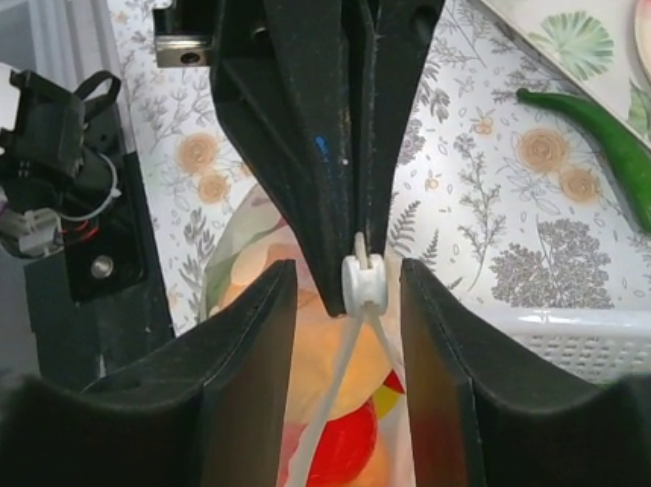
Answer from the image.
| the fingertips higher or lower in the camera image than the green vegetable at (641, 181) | lower |
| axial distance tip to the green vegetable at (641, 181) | 8.2 inches |
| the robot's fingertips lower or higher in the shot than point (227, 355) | higher |
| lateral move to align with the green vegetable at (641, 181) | 8.4 inches right |
